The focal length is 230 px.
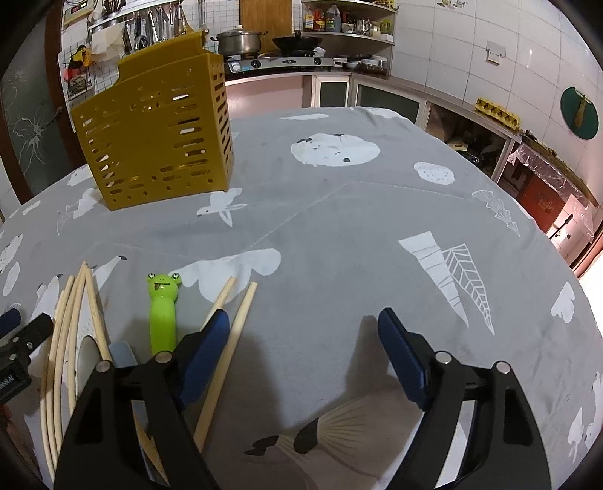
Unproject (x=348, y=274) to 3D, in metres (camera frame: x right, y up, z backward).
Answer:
(0.029, -0.017, -0.145)

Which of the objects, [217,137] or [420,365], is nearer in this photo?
[420,365]

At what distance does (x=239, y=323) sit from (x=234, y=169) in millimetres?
170

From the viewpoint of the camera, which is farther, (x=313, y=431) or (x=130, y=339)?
(x=130, y=339)

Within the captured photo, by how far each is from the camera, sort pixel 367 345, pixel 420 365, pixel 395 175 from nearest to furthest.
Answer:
pixel 420 365 < pixel 367 345 < pixel 395 175

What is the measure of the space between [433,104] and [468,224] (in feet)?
3.864

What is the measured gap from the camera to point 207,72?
0.128 metres

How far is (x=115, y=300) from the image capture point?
123 millimetres

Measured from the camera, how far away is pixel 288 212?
0.183m

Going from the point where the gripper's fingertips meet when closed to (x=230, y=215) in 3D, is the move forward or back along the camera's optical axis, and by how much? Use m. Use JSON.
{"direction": "forward", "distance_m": 0.052}

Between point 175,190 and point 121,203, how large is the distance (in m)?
0.073

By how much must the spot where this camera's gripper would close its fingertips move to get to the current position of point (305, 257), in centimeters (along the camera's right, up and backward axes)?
(0.1, 3.0, -2.4)

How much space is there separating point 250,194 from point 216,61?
13.0 cm

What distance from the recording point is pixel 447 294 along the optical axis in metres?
0.132

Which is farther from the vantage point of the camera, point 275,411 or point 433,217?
point 433,217

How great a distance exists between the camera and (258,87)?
963mm

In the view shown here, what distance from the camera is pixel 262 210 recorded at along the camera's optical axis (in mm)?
184

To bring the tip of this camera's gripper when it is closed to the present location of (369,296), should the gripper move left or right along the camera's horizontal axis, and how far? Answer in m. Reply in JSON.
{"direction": "right", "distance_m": 0.039}

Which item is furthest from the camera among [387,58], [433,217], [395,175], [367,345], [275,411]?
[387,58]

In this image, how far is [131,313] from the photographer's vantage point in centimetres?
12.0

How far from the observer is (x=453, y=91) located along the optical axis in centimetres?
112.4

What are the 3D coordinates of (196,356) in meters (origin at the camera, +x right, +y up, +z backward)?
(-0.039, -0.040, -0.072)

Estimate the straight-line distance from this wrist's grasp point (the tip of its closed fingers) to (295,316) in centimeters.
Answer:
0.6

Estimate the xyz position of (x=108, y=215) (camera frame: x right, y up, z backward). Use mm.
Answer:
(-213, 35, -187)

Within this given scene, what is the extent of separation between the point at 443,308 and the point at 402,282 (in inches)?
1.30

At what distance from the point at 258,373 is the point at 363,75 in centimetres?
156.2

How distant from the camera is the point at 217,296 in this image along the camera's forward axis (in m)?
0.133
